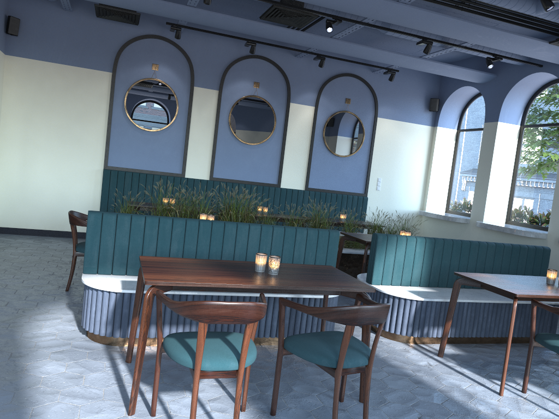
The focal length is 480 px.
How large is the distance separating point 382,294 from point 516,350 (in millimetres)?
1413

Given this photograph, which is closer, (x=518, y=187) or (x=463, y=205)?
(x=518, y=187)

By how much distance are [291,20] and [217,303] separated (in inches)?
202

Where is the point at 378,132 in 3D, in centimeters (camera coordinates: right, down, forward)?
(190, -147, 929)

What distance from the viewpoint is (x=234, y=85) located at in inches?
327

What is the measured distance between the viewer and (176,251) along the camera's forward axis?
4039mm

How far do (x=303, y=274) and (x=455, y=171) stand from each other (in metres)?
7.32

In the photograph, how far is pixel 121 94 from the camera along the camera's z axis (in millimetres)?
7750

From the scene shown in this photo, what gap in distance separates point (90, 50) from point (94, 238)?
190 inches

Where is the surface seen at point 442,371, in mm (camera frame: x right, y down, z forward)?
(1311, 1298, 3881)

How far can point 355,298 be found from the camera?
317 cm

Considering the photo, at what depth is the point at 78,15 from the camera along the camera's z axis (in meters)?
7.43

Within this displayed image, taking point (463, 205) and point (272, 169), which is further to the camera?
point (463, 205)

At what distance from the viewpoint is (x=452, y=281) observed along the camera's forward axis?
4.98 m

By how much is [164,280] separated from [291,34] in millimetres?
5276

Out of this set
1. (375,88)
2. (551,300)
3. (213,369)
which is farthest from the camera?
(375,88)

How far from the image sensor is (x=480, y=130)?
29.9ft

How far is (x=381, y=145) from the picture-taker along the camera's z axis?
9334mm

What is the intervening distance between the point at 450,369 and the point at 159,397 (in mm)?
2360

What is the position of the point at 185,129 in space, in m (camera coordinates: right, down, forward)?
(-1.58, -1.34, 8.13)

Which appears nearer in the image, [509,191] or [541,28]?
[541,28]

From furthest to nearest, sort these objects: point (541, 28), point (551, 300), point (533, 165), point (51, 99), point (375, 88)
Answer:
1. point (375, 88)
2. point (533, 165)
3. point (51, 99)
4. point (541, 28)
5. point (551, 300)

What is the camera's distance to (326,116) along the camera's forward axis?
29.2 feet
